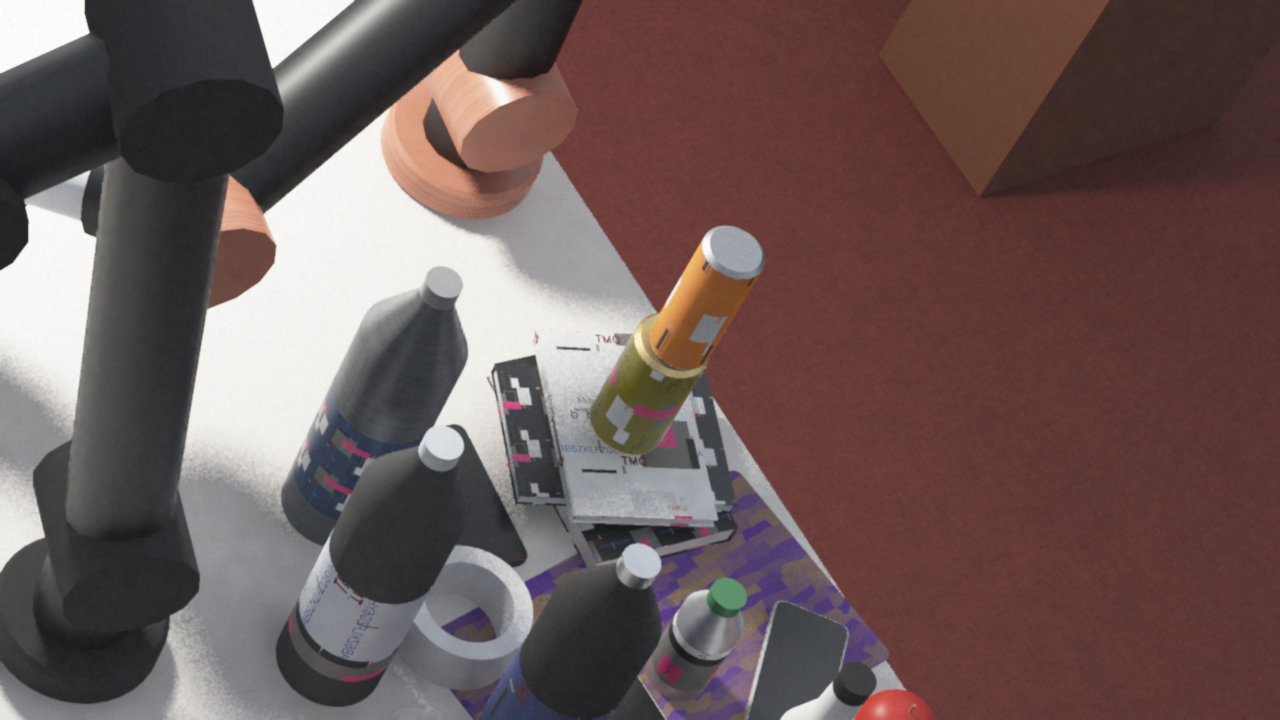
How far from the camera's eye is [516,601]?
3072 millimetres

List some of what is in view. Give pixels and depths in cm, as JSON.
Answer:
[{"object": "bottle", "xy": [378, 398], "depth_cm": 294.6}]

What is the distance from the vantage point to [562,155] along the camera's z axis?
4.449 metres

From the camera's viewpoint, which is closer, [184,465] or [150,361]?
[150,361]

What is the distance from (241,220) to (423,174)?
0.424 metres

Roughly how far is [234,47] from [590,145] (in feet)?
6.972

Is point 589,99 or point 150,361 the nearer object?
point 150,361

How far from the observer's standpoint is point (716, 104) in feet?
15.036

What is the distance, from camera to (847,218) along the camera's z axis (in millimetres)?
4546

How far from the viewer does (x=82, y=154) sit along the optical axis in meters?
2.398

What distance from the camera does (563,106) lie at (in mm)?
3279

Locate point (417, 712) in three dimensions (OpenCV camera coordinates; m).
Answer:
(-0.174, 0.275, 2.972)

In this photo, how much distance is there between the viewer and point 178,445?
8.959 feet

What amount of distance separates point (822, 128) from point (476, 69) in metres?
1.413

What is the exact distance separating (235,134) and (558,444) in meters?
0.847

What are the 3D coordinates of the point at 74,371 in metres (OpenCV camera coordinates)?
(-0.463, 0.009, 3.116)

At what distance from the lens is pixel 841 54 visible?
4.707 m

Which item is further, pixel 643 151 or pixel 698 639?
pixel 643 151
